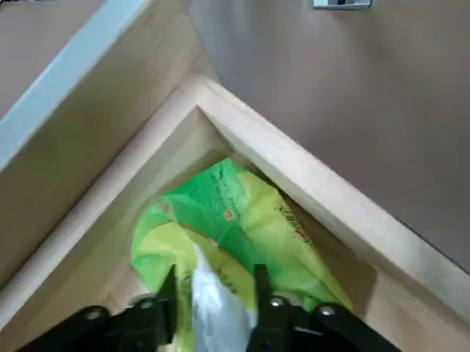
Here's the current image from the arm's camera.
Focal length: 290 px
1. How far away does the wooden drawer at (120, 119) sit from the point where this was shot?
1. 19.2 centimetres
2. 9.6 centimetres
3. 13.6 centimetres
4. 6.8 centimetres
3
